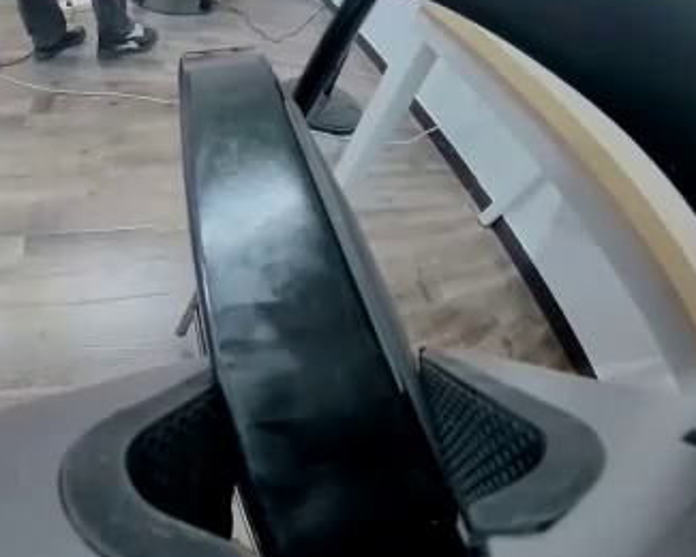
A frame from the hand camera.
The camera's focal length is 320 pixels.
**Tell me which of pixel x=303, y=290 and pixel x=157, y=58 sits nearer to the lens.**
Pixel x=303, y=290

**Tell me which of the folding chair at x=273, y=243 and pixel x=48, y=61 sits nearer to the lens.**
The folding chair at x=273, y=243

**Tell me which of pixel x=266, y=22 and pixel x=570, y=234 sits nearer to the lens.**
Pixel x=570, y=234

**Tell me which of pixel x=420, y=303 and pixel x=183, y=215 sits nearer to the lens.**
Pixel x=183, y=215

